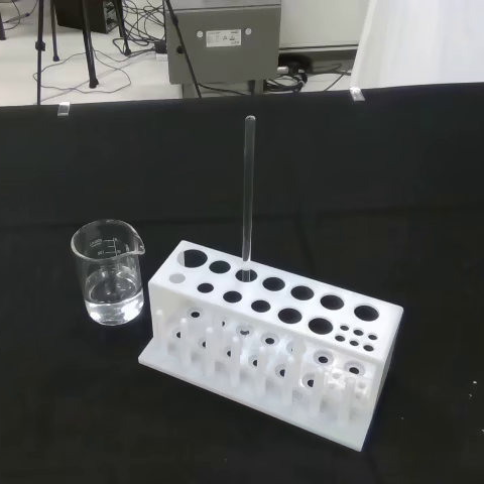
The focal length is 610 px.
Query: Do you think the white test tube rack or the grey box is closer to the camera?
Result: the white test tube rack
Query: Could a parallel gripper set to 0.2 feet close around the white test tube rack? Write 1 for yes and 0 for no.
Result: 0
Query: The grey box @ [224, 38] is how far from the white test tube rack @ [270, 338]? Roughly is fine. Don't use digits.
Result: seven feet
